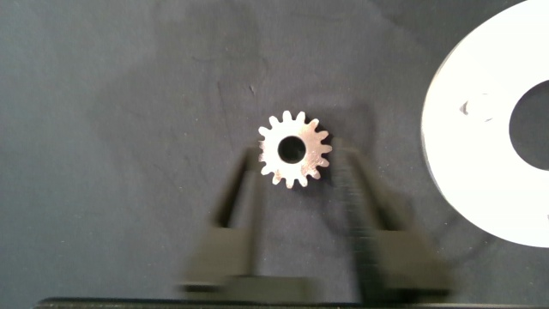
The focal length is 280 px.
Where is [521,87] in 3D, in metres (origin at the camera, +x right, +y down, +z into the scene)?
(0.134, -0.036, 0.149)

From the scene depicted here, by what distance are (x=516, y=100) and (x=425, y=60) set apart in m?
0.052

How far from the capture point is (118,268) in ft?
0.639

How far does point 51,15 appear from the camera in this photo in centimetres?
18.1

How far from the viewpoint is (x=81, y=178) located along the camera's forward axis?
0.624 ft

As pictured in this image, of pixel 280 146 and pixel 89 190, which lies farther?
pixel 89 190

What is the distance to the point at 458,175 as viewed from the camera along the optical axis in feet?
0.517

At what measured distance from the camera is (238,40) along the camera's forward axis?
17.0 centimetres

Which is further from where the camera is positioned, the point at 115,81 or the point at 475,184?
the point at 115,81

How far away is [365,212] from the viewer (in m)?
0.089

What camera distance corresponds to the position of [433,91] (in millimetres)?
156

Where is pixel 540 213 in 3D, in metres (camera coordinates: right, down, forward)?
(0.150, 0.033, 0.155)

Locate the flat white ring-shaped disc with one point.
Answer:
(467, 163)

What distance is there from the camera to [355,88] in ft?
0.544

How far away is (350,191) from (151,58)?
0.491 feet

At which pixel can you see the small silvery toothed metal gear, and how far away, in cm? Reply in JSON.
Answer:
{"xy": [294, 150], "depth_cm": 16.7}

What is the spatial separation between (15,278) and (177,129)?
171 mm

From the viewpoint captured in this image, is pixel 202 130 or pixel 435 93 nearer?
pixel 435 93

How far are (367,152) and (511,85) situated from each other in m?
0.083
